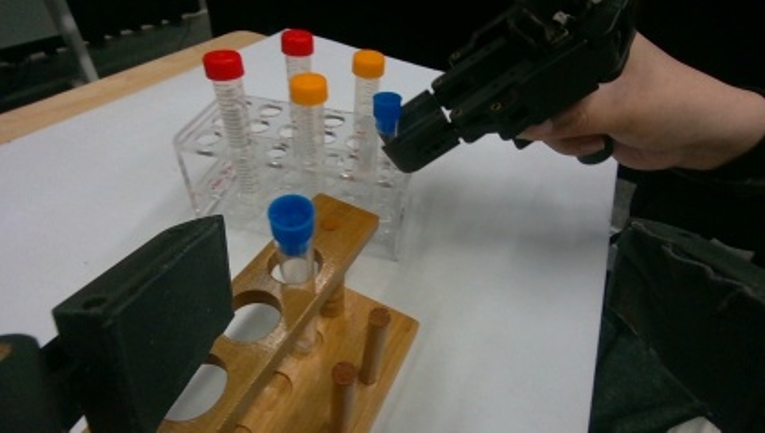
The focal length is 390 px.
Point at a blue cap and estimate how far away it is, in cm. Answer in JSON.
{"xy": [291, 210], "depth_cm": 13.9}
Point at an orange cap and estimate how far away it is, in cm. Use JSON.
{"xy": [367, 58], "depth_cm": 24.8}
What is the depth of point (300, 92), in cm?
21.3
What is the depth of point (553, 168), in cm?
38.8
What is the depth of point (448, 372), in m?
0.226
